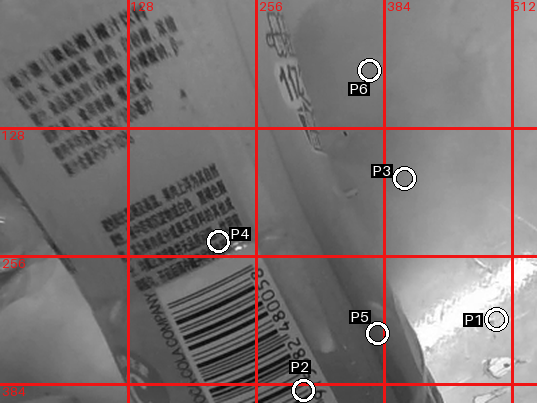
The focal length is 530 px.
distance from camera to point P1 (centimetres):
14.4
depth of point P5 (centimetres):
9.1
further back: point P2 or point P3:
point P3
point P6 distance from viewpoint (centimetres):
13.4
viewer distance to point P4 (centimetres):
8.2
